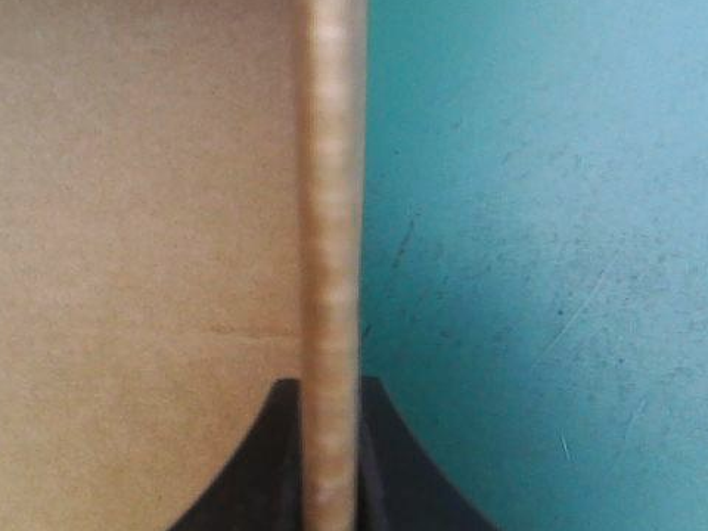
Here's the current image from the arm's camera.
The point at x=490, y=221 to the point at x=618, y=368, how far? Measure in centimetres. 8.7 centimetres
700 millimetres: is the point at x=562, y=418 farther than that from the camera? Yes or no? No
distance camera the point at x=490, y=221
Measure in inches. 14.0 inches
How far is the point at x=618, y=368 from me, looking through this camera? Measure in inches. 12.8 inches
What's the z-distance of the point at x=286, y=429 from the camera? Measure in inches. 3.9 inches
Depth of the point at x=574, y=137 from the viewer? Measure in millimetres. 354 millimetres
